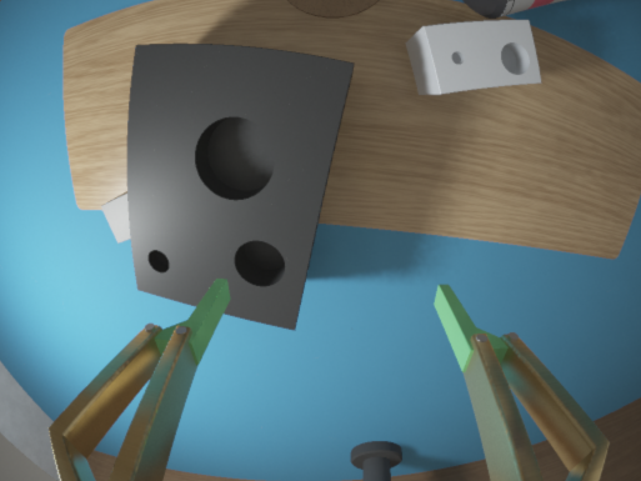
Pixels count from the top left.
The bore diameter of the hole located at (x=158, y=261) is 2 centimeters.
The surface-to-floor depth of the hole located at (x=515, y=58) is 2 centimeters.
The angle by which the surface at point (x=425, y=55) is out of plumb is 1°.
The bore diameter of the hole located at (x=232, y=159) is 5 centimeters.
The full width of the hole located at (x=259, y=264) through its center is 4 centimeters.
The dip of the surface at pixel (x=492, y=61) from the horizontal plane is 0°.
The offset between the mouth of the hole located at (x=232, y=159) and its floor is 2 centimeters.
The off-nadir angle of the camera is 26°.
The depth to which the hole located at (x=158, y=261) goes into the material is 1 centimeter.
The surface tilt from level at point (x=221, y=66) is 0°.
